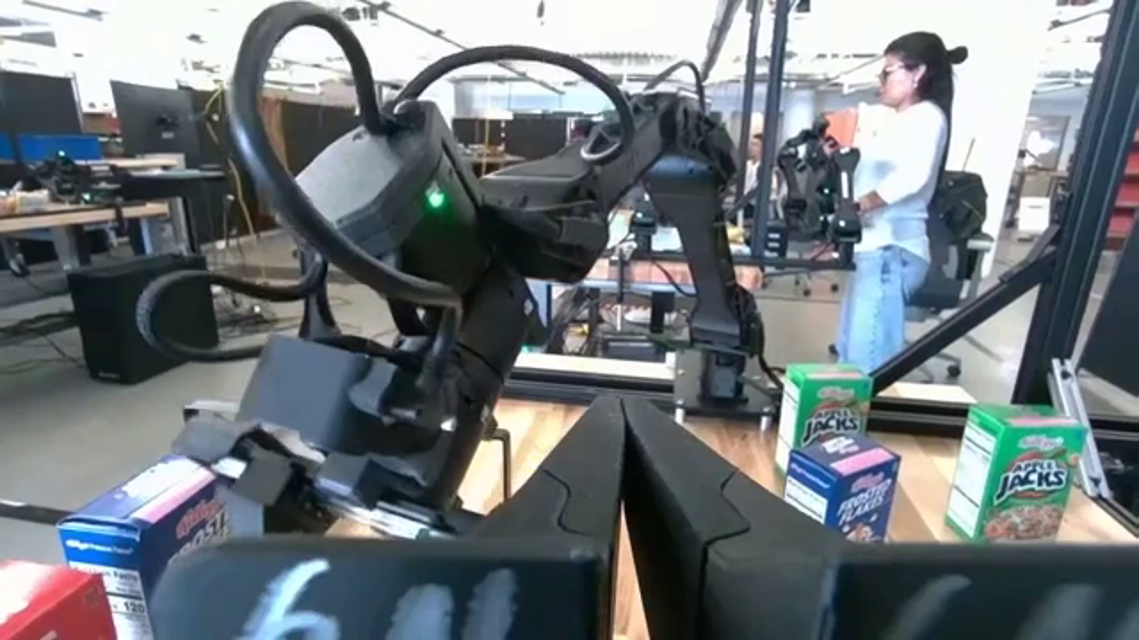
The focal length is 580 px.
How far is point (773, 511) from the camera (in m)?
0.065
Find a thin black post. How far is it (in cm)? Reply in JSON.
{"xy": [1113, 100], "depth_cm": 58.2}
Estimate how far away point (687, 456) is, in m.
0.079
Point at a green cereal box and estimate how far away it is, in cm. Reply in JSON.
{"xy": [1022, 443], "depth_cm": 47.8}
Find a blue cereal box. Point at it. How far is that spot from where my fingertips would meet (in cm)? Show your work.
Where the fingertips would meet: at (627, 426), depth ≈ 11.0 cm
Blue cereal box: at (844, 470), depth ≈ 39.7 cm
Ahead = object depth - fingertip depth = 39.7 - 11.0 = 28.7 cm
Right of the fingertips ≈ 17.7 cm
Down from the fingertips ≈ 8.1 cm
Straight-line distance = sqrt(ahead^2 + right^2 + down^2) = sqrt(28.7^2 + 17.7^2 + 8.1^2) = 34.7 cm
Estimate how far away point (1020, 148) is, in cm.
412.2
